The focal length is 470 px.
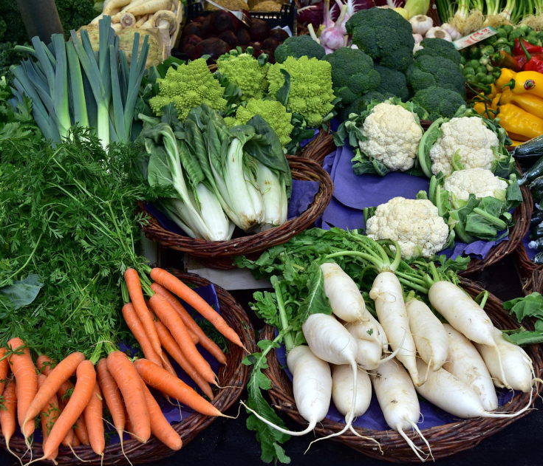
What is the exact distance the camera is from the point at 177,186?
202 centimetres

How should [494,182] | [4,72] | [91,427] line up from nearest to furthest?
[91,427] → [494,182] → [4,72]

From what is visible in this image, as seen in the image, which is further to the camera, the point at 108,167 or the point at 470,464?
the point at 108,167

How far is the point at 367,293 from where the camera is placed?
74.0 inches

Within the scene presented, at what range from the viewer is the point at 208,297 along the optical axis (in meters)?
1.94

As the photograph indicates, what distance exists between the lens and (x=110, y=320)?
1757 millimetres

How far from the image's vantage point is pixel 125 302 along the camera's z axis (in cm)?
185

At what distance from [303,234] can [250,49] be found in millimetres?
1421

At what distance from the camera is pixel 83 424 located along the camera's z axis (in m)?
1.54

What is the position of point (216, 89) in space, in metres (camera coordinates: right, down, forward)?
(-0.29, -0.77, 2.51)

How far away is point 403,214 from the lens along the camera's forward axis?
214cm

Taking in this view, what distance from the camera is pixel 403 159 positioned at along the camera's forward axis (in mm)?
2589

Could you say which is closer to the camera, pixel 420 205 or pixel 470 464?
pixel 470 464

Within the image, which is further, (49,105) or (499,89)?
(499,89)

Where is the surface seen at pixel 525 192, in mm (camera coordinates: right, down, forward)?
(1288, -206, 2362)

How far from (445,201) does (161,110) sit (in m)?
1.54

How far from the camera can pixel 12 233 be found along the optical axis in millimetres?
1832

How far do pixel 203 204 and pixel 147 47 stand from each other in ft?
3.66

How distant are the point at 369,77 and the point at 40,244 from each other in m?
2.08

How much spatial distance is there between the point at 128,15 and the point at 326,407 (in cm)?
307

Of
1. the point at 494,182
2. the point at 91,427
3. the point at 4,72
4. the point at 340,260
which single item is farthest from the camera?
the point at 4,72

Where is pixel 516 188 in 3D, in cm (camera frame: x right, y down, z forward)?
(119, -22, 226)

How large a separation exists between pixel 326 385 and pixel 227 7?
334 centimetres
